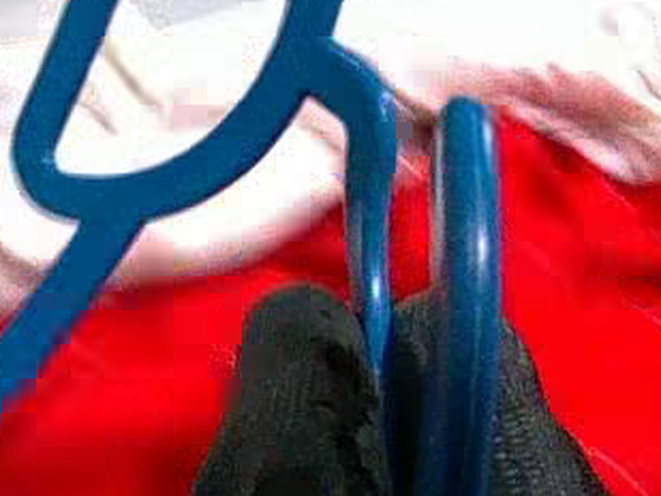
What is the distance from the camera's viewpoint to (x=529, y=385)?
7.5 centimetres

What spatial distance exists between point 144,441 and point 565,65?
22.1 centimetres

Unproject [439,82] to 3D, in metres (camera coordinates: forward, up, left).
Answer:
(0.304, 0.058, -0.038)

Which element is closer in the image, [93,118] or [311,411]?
[311,411]

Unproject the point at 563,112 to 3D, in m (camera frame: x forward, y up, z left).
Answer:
(0.325, 0.051, -0.087)

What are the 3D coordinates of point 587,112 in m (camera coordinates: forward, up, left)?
(0.326, 0.051, -0.096)

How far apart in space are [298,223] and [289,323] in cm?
16.9

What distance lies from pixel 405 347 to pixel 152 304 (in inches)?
5.83

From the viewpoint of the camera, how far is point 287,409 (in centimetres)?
6.8

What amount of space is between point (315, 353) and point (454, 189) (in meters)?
0.02

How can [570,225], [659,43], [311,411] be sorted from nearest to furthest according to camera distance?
[311,411]
[570,225]
[659,43]

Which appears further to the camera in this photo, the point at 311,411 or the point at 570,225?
the point at 570,225

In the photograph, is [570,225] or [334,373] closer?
[334,373]

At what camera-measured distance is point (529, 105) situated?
0.32 metres

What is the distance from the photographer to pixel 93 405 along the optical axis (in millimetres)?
177

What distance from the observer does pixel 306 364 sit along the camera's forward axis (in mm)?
73

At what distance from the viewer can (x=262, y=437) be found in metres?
0.07

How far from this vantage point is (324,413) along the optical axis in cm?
6.8

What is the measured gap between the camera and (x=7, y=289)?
0.712ft

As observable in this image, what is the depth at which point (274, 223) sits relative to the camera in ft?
0.79

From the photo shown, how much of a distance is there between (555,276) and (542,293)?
10 millimetres

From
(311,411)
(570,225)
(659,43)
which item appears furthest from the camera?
(659,43)

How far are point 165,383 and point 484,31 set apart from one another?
0.621 ft
